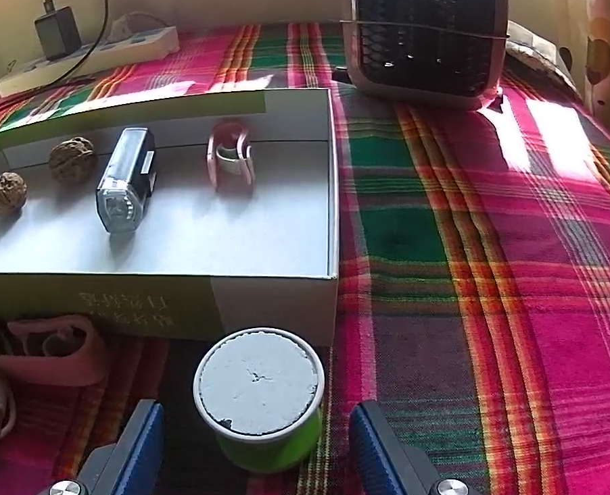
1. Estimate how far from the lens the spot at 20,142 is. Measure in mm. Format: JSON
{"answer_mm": 244}
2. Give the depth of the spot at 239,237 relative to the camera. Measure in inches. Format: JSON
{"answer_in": 7.4}
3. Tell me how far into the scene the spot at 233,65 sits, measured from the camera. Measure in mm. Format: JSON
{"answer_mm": 383}
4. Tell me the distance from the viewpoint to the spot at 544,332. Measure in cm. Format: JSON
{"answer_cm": 14.8}
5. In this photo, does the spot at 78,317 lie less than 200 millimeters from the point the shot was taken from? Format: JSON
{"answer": true}
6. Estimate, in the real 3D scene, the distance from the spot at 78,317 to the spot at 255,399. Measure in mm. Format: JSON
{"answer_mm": 81}
